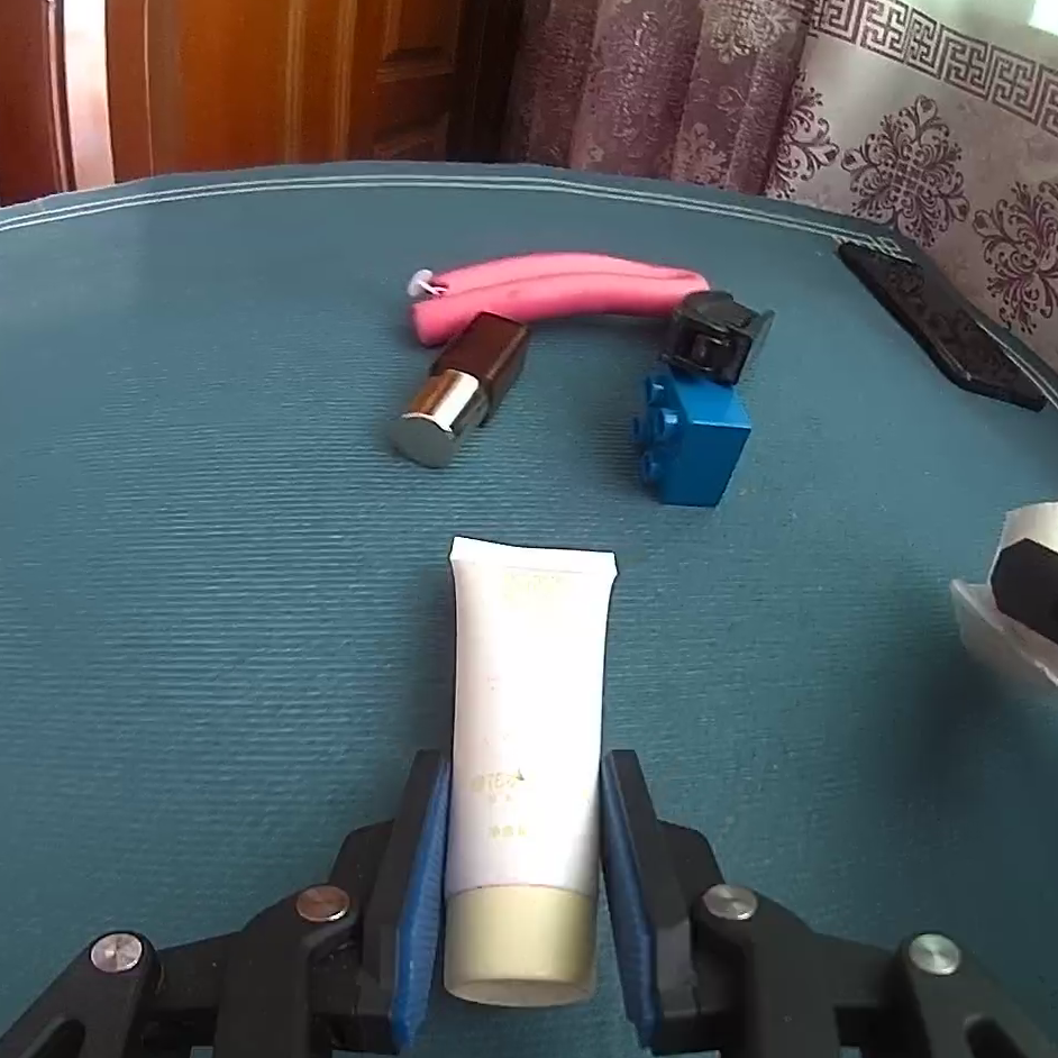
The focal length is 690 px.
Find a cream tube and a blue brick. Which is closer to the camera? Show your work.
Cream tube: at (520, 940), depth ≈ 9.3 cm
Blue brick: at (694, 423), depth ≈ 17.3 cm
Depths: 9.3 < 17.3
Closer to the camera: cream tube
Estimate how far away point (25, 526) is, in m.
0.16
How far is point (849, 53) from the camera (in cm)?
32.7
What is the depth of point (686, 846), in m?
0.09
